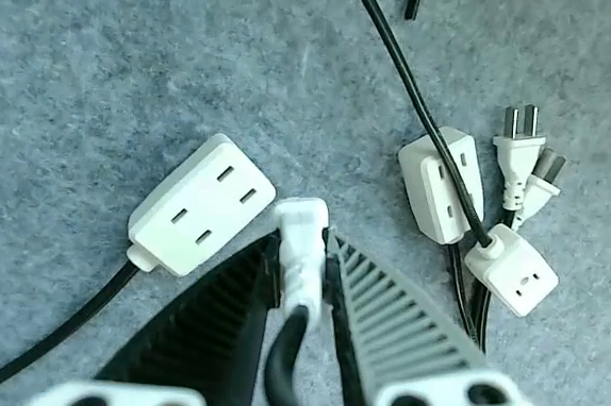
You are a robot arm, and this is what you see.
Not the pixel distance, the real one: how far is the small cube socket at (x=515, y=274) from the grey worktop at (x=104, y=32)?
0.212 metres.

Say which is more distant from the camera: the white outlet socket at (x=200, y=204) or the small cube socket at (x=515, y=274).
The small cube socket.

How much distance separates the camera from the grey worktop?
0.160 metres.

